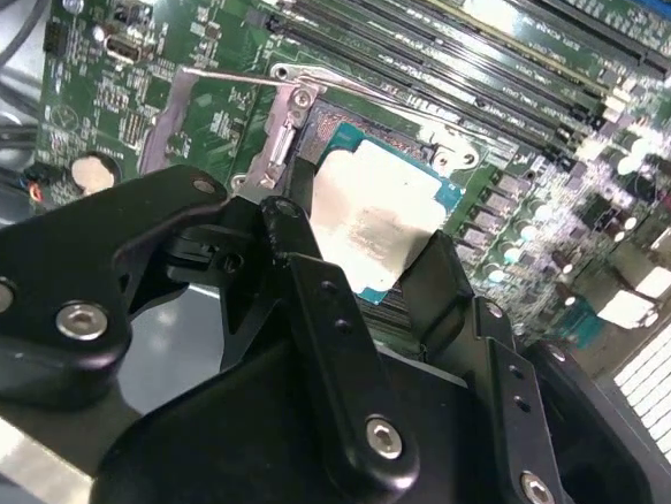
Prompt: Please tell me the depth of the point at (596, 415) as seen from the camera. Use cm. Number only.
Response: 9.7

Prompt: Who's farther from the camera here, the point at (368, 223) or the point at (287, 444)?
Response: point at (368, 223)

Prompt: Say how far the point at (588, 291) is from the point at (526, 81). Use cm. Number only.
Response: 11.6

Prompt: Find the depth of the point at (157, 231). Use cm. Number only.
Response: 8.5

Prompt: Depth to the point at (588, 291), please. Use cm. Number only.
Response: 23.8

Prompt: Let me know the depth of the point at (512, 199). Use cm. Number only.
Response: 22.5

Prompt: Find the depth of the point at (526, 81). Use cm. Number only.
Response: 19.4

